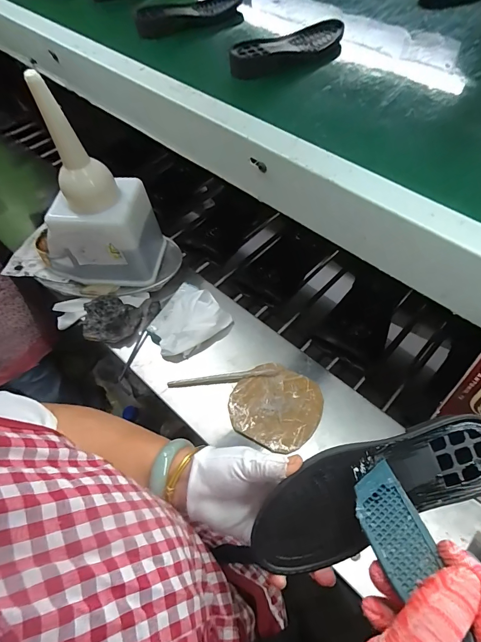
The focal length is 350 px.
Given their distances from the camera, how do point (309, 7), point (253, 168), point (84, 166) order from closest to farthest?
point (253, 168) → point (84, 166) → point (309, 7)

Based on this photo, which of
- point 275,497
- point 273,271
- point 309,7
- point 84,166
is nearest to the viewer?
point 275,497

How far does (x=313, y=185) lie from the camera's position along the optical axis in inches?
16.59

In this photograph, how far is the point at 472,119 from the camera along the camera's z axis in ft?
1.499

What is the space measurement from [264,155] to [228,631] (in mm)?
486

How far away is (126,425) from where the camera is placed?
0.379 metres

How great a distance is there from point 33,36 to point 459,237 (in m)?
0.801

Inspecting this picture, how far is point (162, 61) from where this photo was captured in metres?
0.708

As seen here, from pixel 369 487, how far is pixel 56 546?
200 millimetres

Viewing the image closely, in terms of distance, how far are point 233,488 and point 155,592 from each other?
0.093 meters

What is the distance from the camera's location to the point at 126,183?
717 millimetres

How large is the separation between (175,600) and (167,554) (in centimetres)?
2.8

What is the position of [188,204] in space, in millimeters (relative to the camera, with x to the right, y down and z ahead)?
(-121, -279, 943)

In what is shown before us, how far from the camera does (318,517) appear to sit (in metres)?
0.250

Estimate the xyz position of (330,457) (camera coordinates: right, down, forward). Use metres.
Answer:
(0.071, 0.107, 0.255)

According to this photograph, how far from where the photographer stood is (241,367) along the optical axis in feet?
2.208

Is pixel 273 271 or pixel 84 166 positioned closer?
pixel 84 166

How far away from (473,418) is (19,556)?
1.001 ft

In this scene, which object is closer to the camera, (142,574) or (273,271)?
(142,574)

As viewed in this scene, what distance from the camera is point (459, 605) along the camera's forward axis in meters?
0.144

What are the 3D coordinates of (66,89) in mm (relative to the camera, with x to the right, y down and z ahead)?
(-318, -423, 745)

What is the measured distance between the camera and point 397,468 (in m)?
0.243

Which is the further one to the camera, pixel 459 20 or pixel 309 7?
pixel 309 7
